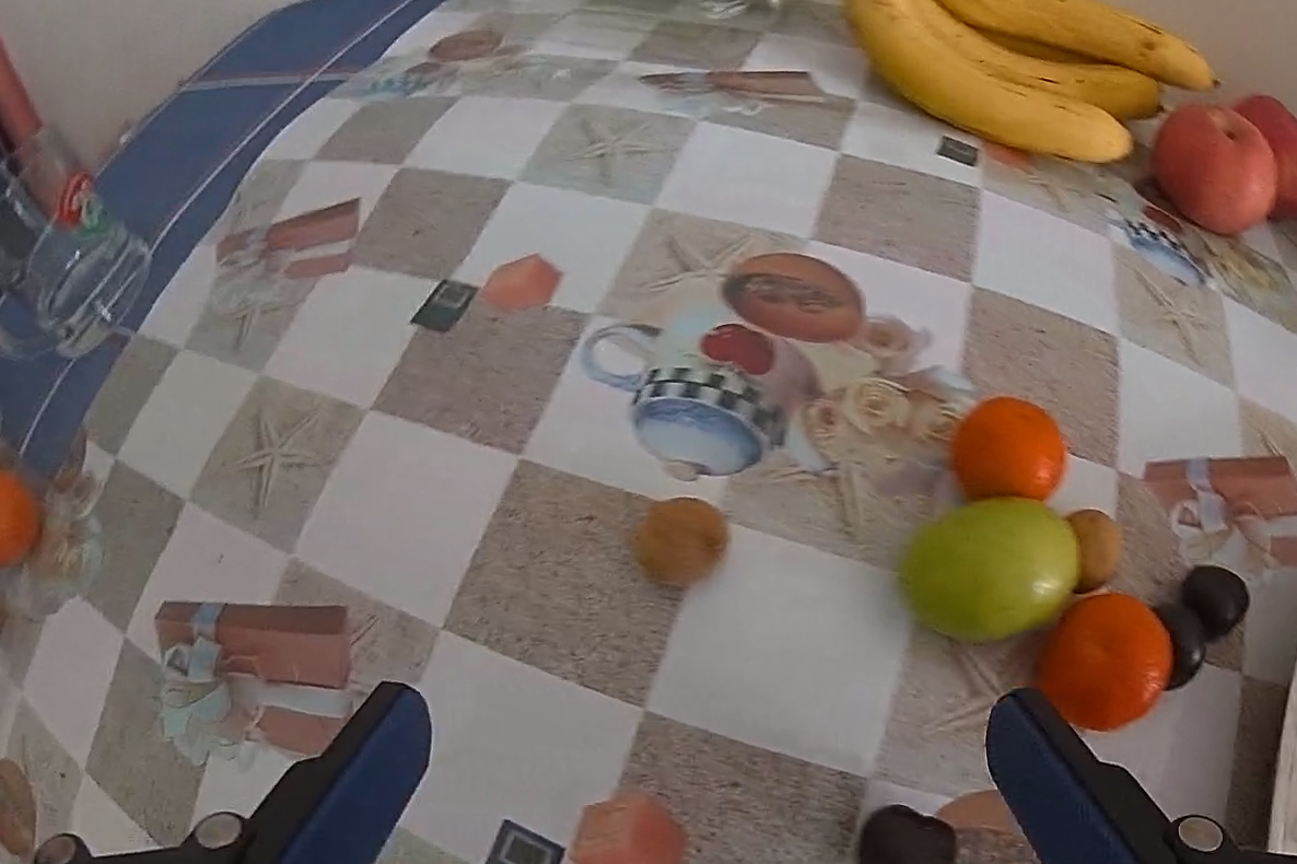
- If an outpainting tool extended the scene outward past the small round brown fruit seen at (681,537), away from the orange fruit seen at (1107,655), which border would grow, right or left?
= left
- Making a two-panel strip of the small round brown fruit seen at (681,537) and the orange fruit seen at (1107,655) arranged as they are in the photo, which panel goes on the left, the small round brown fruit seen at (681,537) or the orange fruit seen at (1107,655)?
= the small round brown fruit
